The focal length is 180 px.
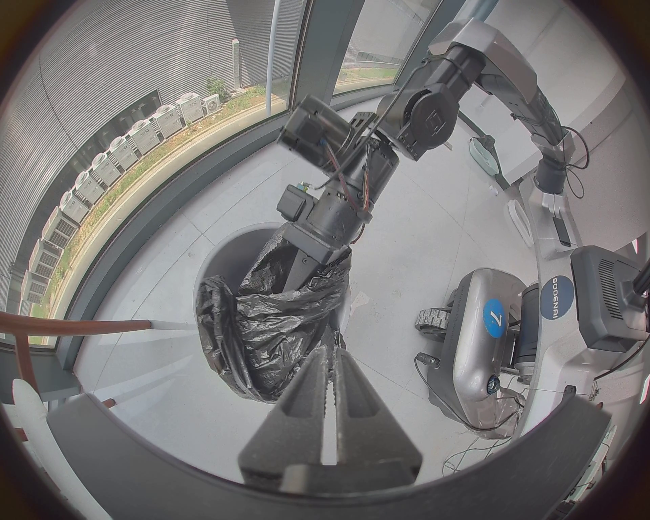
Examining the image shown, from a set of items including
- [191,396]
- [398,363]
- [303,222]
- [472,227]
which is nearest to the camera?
[303,222]

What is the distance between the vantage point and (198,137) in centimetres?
42.3

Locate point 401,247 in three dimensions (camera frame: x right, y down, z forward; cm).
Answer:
(27.8, -4.7, 60.0)

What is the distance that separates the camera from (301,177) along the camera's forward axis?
0.586m

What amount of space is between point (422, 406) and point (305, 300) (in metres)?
0.615

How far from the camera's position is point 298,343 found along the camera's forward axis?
0.659ft

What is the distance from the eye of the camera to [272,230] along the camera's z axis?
0.260m

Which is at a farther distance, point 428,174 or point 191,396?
point 428,174

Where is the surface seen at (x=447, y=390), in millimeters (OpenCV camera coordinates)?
(299, 316, 311)

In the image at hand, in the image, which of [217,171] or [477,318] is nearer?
[477,318]

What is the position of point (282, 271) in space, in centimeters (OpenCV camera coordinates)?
(-5.6, 1.5, 23.2)

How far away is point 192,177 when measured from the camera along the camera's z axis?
432mm

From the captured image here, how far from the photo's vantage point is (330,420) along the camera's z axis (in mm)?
385

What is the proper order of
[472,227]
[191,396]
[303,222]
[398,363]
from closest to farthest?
[303,222] < [191,396] < [398,363] < [472,227]

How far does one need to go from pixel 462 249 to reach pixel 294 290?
33.59 inches

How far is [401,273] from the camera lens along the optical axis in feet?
1.861

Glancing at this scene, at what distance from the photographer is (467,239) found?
28.89 inches

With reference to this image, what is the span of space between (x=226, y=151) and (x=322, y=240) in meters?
0.568

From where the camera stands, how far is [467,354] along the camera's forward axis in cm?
29.5

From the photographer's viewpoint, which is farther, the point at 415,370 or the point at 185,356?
the point at 415,370

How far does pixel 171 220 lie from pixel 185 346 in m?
0.370

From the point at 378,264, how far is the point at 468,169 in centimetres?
127.2

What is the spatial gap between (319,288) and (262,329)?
8.5 cm
